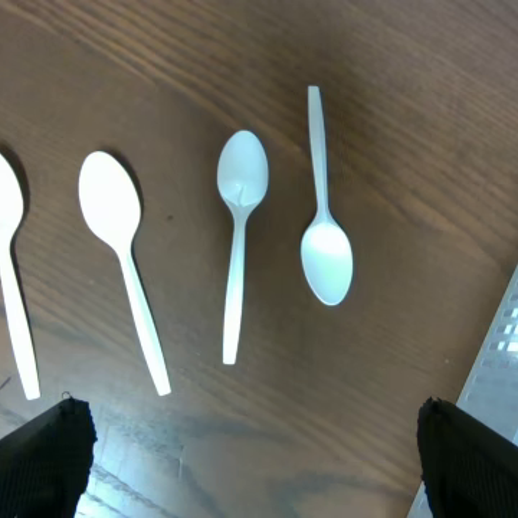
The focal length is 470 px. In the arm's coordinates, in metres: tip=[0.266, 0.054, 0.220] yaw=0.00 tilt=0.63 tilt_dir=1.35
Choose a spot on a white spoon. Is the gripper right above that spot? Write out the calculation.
White spoon: at (242, 160)
Where the gripper would land: (195, 358)
Error right in the image ≈ 0.030 m
Error up in the image ≈ 0.142 m
Image right, in the arm's axes = (cos(yaw), sin(yaw)) = (cos(0.00), sin(0.00)) = (1.000, 0.000)
Image up, in the arm's axes = (-sin(yaw), cos(yaw)) = (0.000, 1.000)
Move = error right · image right + error up · image up = 0.030 · (1.000, 0.000) + 0.142 · (0.000, 1.000) = (0.030, 0.142) m
Goal = tip + move = (0.266, 0.054) + (0.030, 0.142) = (0.296, 0.196) m
Length of the move = √(0.030² + 0.142²) = 0.145 m
Lined up (within 0.02 m)? 0.145 ≥ 0.02, so no
